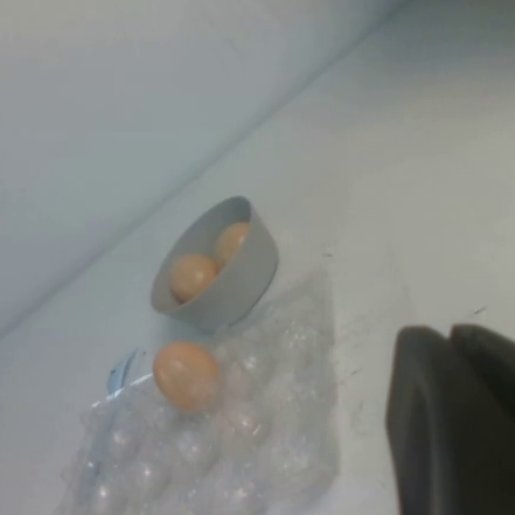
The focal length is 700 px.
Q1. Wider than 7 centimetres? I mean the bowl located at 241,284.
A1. yes

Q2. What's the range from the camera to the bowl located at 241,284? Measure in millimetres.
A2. Depth: 548 millimetres.

